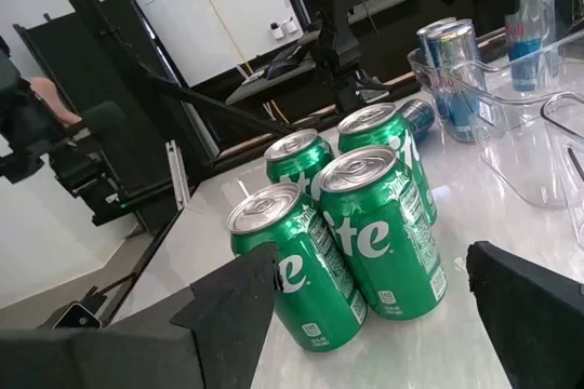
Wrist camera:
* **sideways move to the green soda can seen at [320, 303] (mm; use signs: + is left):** 24
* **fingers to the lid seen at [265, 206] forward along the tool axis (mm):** 115
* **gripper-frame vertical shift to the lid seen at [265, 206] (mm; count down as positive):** 31
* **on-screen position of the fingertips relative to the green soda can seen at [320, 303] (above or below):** above
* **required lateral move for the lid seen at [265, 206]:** left
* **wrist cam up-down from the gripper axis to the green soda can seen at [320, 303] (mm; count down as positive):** 94
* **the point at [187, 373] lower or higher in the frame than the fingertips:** lower
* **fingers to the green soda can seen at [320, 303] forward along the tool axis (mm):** 99
